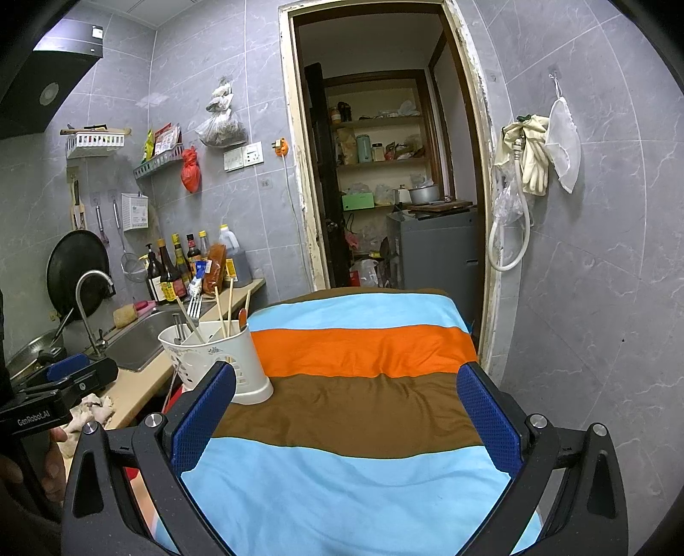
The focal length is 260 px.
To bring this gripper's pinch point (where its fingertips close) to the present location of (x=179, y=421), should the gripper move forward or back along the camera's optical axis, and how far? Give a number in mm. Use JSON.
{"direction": "back", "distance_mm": 65}

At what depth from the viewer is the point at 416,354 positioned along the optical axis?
459 mm

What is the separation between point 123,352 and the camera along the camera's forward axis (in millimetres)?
614

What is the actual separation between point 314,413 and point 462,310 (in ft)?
4.255

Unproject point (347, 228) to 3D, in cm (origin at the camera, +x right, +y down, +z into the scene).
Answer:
(2.9, -51.2, 220.6)

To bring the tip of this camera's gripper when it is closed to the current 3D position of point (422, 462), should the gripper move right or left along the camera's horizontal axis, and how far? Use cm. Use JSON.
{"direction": "right", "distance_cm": 9.0}

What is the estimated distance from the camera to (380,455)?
266 millimetres

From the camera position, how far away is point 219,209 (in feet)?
3.181

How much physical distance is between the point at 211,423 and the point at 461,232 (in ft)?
4.625

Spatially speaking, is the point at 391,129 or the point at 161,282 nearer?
the point at 161,282

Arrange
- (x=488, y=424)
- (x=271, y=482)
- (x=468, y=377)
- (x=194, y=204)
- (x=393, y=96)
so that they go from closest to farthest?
(x=488, y=424) < (x=468, y=377) < (x=271, y=482) < (x=194, y=204) < (x=393, y=96)

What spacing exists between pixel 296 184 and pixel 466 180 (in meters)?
1.178

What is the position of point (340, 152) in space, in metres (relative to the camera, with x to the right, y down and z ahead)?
(-0.025, -1.139, 1.993)

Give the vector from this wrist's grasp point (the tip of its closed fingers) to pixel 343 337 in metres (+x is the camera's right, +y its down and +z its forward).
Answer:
(-0.001, 0.064, 0.409)

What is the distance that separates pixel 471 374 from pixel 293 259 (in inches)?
38.27

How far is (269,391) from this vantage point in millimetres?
401

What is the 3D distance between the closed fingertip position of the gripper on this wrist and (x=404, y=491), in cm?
20.7

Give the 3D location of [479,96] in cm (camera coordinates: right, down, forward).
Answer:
(52.0, -73.7, 70.1)

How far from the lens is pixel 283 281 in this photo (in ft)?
3.473

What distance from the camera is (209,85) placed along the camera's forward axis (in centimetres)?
76.7

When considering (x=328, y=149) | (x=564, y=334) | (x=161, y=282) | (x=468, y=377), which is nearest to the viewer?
(x=468, y=377)

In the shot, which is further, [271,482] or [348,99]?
[348,99]

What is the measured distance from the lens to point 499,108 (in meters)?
0.693

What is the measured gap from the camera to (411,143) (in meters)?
1.955

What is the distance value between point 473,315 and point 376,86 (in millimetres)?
2000

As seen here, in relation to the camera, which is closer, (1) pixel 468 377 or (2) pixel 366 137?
(1) pixel 468 377

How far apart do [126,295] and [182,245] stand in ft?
1.152
